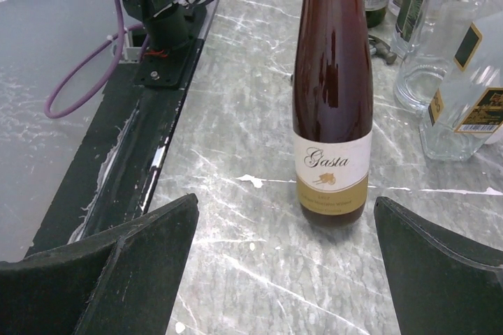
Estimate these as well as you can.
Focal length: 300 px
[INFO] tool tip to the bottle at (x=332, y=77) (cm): 13.1
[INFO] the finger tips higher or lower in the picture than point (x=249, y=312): higher
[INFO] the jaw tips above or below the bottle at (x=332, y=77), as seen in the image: below
